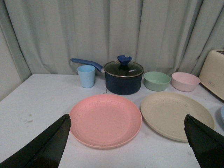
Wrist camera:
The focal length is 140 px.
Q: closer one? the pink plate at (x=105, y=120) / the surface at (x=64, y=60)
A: the pink plate at (x=105, y=120)
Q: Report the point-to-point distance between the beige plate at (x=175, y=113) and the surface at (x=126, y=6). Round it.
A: 43 cm
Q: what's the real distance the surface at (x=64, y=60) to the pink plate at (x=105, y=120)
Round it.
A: 38 cm
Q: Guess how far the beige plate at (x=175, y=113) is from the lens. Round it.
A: 48 cm
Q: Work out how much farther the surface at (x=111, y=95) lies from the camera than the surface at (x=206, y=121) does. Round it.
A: 10 cm
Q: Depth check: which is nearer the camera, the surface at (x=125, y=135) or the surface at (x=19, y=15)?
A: the surface at (x=125, y=135)
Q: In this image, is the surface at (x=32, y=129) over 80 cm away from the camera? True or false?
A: false
